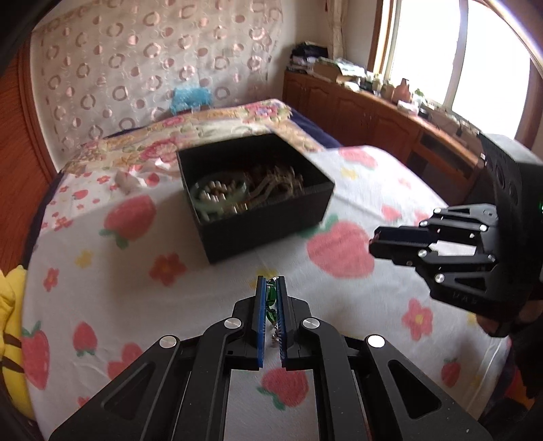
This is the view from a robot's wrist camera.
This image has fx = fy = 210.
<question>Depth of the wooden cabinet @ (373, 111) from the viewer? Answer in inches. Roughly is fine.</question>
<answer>45 in, roughly.</answer>
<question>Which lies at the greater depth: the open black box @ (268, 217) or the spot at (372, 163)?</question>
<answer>The spot at (372, 163) is further.</answer>
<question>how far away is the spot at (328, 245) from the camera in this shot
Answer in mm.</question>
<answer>208 mm.</answer>
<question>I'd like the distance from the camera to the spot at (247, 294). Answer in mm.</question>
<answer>Close to 168 mm.</answer>
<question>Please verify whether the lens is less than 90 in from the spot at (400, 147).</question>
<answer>yes</answer>
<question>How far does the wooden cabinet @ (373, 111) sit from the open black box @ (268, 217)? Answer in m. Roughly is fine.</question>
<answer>1.43 m</answer>
